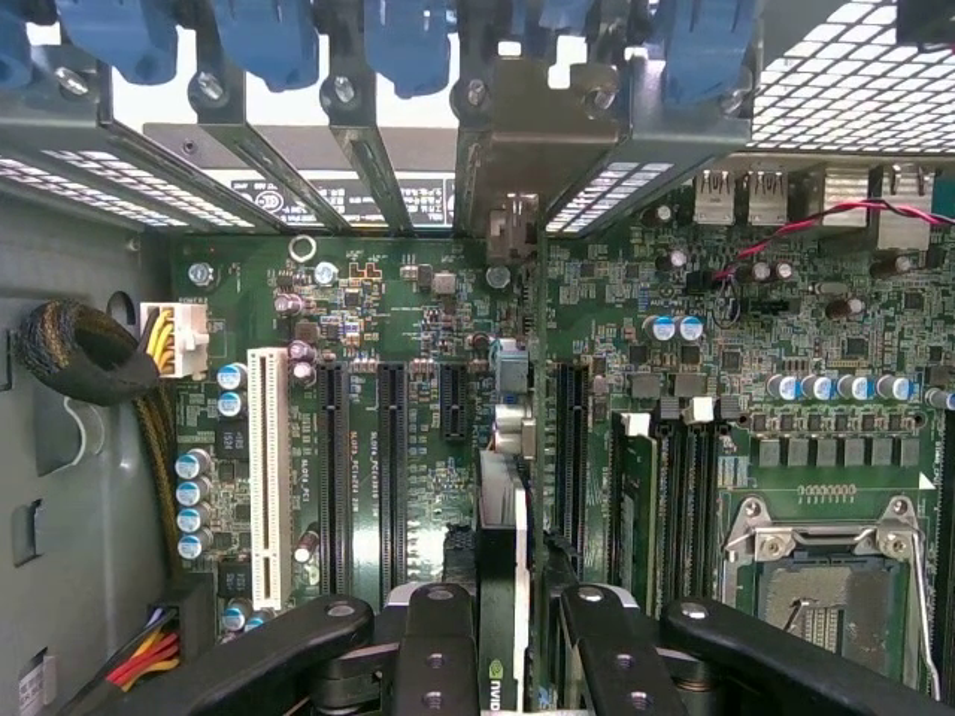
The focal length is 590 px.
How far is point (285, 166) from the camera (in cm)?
11.6
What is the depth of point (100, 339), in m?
0.153
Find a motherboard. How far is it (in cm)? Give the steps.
Location: (740, 421)
Opposite edges: (177, 392), (944, 448)
Apparent size = √((944 − 177)² + (448 − 392)²) = 769 px
True size ≈ 27.4 cm
Distance from the camera = focal length × true size / apparent size = 590 × 27.4 / 769 = 21.0 cm
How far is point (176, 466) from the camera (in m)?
0.194
